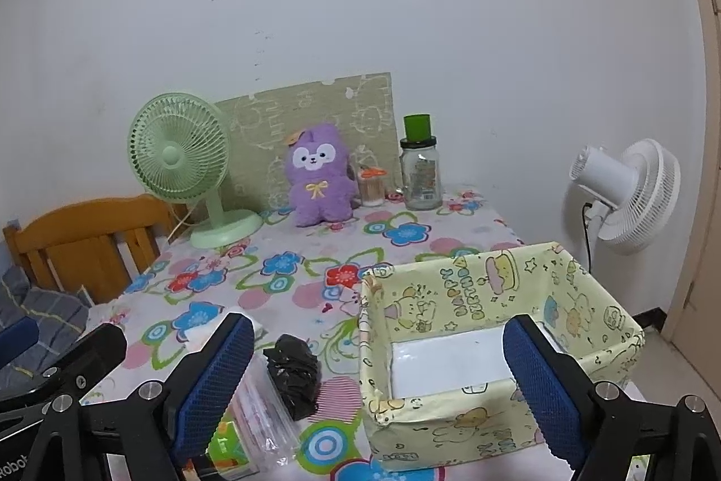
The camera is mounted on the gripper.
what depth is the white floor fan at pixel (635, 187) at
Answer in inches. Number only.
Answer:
24.5
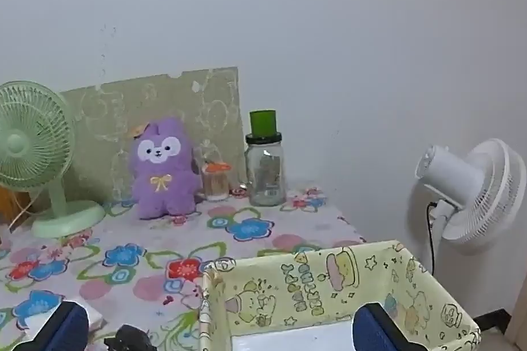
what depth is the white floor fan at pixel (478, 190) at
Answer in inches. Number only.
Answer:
25.1
